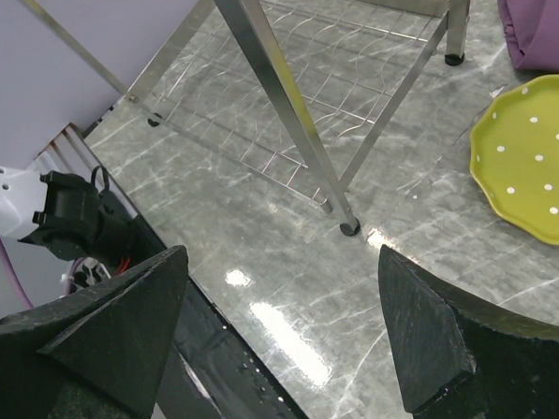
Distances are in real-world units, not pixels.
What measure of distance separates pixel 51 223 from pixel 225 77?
34.0 centimetres

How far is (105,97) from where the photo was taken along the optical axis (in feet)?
2.30

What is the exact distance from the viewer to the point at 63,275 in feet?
1.82

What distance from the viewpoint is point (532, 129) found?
386 mm

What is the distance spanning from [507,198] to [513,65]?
0.17m

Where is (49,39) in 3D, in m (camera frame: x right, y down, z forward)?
(-0.362, -0.267, 0.588)

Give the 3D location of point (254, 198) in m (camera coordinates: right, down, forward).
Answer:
(-0.033, -0.014, 0.492)

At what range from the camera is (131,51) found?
2.226ft

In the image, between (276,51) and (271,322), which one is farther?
(271,322)

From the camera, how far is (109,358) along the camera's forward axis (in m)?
0.09

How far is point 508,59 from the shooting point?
435 mm

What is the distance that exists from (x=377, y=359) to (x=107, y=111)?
614mm

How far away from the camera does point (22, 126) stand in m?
0.65

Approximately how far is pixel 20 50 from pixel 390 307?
0.69 m

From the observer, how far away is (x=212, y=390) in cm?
41.5

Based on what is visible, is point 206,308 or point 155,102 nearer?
point 206,308

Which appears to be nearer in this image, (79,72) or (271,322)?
(271,322)

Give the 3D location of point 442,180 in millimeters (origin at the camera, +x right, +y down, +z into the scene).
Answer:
(186, -34, 412)

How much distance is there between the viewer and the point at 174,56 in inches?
25.58

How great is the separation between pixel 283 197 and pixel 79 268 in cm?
33.5

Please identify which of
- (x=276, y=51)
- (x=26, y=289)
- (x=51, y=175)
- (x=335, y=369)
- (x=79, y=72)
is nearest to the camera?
(x=276, y=51)

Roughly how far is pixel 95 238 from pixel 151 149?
191 mm

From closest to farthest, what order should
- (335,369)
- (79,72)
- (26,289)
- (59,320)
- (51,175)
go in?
(59,320) < (335,369) < (51,175) < (26,289) < (79,72)
